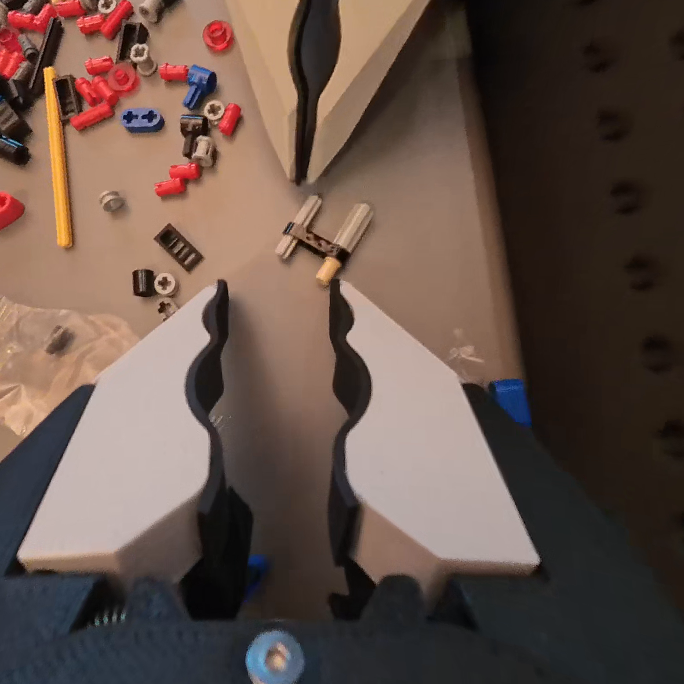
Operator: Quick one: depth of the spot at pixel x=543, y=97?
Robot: 14.6 cm.
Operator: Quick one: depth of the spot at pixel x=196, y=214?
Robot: 15.8 cm.
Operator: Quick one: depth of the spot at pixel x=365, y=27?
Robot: 12.0 cm.
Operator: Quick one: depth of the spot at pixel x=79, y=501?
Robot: 6.6 cm.
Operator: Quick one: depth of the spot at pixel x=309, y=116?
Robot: 13.3 cm.
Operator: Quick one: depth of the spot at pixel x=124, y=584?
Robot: 6.0 cm.
